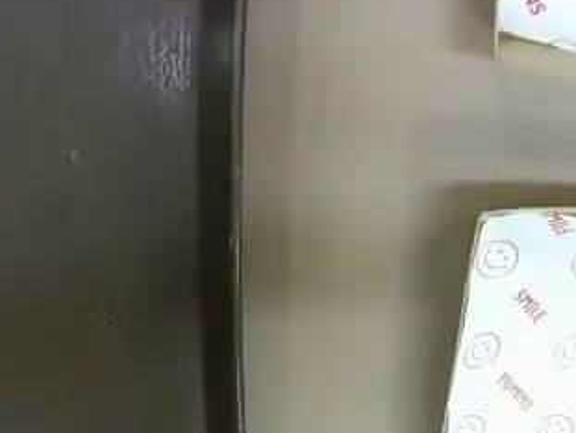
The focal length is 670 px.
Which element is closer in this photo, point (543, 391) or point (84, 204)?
point (84, 204)

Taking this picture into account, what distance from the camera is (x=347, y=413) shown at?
0.286 meters

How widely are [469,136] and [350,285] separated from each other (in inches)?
3.00

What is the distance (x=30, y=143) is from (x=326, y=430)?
0.577ft

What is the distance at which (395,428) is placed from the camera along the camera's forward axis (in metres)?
0.288

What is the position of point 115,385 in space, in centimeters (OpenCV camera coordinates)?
(-7.6, 7.1, 27.7)

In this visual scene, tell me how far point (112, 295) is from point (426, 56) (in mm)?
154

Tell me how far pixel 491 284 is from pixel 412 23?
0.364 ft

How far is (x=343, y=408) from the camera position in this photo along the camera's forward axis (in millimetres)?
285

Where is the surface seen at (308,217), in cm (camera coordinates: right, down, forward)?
(0.8, 0.0, 26.1)

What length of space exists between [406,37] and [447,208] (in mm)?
69

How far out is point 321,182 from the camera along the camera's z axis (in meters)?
0.257

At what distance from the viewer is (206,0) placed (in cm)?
23.4

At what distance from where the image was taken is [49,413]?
28.2 centimetres

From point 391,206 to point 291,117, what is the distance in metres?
0.052

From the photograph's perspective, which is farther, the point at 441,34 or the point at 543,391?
the point at 543,391

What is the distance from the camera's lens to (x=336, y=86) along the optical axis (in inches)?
9.71

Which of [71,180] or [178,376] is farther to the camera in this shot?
[178,376]

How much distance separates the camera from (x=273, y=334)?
27.5 cm

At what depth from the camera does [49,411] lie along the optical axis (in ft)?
0.924

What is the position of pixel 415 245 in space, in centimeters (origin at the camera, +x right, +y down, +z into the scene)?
(5.1, 1.1, 26.3)
